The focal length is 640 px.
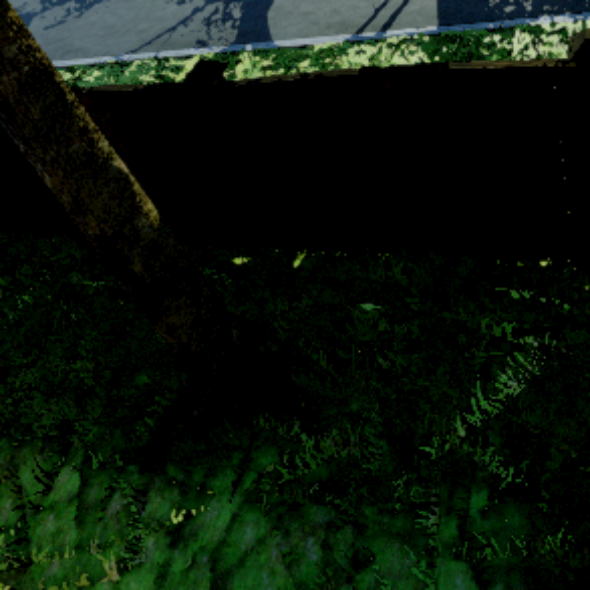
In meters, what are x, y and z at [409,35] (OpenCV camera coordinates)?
(1.90, -4.30, 9.84)

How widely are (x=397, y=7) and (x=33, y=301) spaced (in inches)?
292

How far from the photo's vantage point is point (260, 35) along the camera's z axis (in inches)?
458

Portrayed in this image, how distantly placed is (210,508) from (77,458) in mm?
1624

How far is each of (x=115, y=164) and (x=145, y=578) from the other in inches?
132

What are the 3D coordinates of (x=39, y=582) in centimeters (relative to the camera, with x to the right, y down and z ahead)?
(-201, 220, 617)

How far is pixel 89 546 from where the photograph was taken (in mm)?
6322

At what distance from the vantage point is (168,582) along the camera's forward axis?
5.86 meters

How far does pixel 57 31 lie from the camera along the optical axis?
1507 cm

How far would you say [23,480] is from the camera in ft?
23.1

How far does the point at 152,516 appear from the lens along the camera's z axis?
20.5 ft

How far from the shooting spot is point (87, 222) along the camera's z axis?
4.84 meters

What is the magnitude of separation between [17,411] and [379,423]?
4004 millimetres

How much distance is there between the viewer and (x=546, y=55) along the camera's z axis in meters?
8.22

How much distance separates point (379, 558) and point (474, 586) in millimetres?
722

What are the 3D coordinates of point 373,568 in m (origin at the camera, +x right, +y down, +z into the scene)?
(0.63, 1.93, 5.29)

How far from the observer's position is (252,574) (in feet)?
18.4
